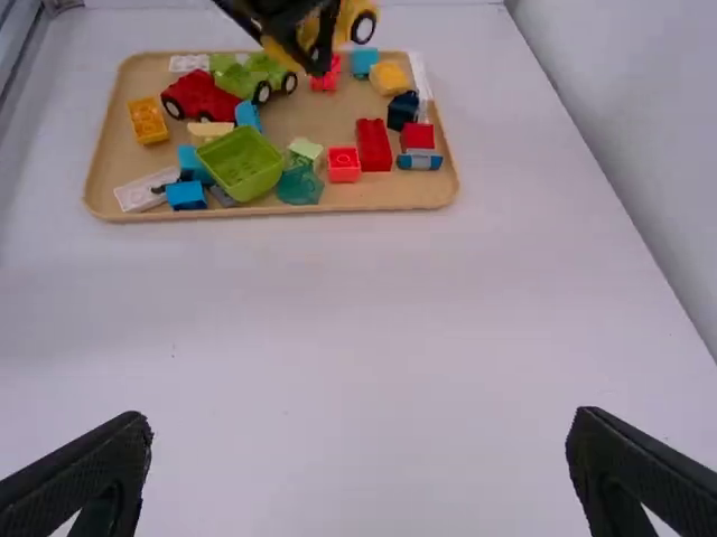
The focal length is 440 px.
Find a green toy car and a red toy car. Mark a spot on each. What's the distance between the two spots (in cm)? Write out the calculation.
Green toy car: pixel (252, 81), depth ≈ 48.4 cm
Red toy car: pixel (193, 97), depth ≈ 48.1 cm
Gap in the image plane ≈ 6.8 cm
Depth gap = 48.4 − 48.1 = 0.3 cm
Distance = √(gap in the image plane² + depth gap²) = √(6.8² + 0.3²) = 6.8 cm
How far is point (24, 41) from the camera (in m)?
0.536
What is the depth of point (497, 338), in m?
0.388
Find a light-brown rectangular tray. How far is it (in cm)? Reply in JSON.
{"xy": [322, 118], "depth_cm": 51.9}
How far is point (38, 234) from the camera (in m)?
0.410
